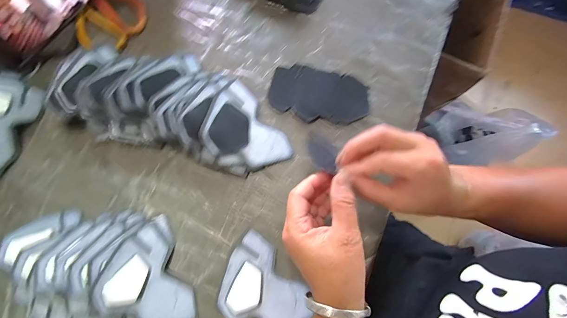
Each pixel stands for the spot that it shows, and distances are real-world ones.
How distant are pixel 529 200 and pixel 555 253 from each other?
93 mm

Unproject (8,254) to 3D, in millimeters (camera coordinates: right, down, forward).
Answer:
(-347, 120, 331)

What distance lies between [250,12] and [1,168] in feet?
1.365

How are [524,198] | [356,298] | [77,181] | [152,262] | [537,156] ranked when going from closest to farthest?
[356,298] → [524,198] → [152,262] → [77,181] → [537,156]

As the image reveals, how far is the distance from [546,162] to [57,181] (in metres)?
2.100

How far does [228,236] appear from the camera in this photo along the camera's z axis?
35.3 cm

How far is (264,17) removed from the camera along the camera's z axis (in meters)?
0.431

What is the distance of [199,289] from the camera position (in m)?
0.336

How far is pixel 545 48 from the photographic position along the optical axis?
1426 millimetres

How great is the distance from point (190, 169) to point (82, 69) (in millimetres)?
197

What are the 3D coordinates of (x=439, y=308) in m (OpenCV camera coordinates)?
(0.133, 0.128, 0.241)

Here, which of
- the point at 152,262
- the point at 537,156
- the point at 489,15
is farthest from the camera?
the point at 537,156

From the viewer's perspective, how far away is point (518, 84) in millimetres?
1466

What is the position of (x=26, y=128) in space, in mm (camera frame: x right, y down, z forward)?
(-364, -43, 377)

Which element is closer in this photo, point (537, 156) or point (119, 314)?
point (119, 314)

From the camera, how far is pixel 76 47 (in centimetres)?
40.1

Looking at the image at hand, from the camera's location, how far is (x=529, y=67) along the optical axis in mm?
1422

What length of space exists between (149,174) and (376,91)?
1.110ft

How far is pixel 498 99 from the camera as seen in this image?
4.530 ft

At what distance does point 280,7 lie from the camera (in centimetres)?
43.6

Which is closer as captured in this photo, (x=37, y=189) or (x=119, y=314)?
(x=119, y=314)

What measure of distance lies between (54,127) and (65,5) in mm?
179

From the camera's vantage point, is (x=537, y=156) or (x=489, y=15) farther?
(x=537, y=156)
